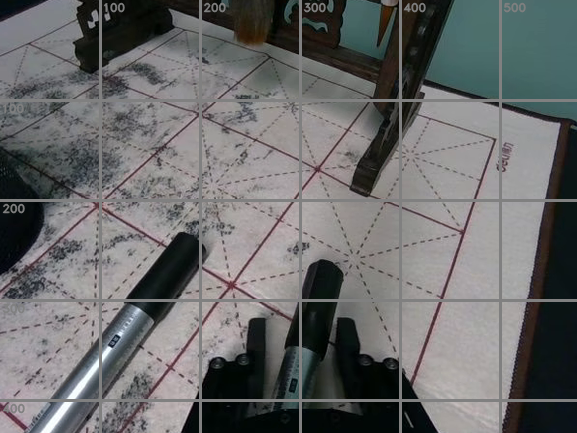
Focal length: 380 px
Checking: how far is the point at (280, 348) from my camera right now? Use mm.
about 184 mm
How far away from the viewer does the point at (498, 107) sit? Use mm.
about 304 mm
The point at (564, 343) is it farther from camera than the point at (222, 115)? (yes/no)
no
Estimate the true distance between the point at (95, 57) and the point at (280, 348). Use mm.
about 282 mm
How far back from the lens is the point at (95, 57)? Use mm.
about 311 mm
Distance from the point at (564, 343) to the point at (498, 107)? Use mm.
about 194 mm
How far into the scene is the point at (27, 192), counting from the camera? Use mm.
about 217 mm
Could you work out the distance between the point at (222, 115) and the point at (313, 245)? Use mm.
about 131 mm
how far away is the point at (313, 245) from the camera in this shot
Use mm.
about 220 mm
